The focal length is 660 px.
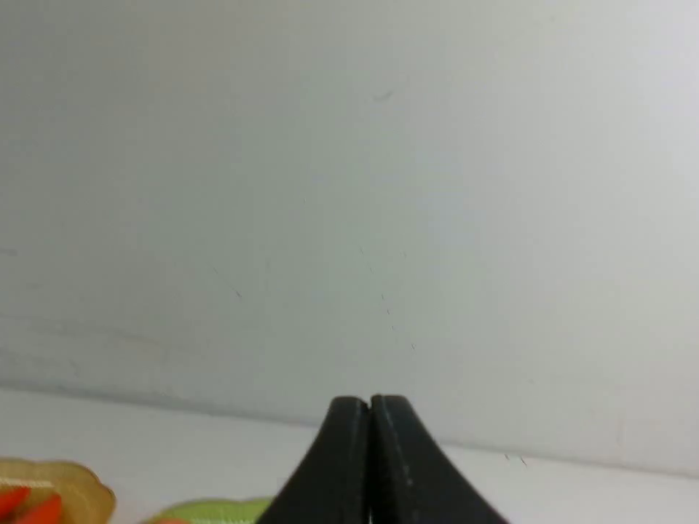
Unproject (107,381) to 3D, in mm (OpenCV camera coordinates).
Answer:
(-298, 148, 814)

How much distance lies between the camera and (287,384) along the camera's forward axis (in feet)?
2.542

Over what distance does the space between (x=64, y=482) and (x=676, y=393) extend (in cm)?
61.5

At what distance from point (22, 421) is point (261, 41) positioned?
0.524m

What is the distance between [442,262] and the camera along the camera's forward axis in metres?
0.693

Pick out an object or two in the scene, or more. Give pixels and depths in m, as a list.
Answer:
- back wall (335, 181): 0.684 m

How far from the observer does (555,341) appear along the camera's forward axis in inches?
27.59

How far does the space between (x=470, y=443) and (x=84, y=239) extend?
496 mm

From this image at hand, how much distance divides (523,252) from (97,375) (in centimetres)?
52.8

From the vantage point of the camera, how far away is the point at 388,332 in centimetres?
72.9

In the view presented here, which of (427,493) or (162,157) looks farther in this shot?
(162,157)

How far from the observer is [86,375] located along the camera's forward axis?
2.680 ft

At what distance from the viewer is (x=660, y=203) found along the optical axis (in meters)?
0.634

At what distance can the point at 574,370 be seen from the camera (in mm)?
708

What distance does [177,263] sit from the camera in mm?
740

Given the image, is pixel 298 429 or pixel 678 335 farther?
pixel 298 429

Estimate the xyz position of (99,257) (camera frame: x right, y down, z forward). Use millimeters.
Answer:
(-284, -4, 751)
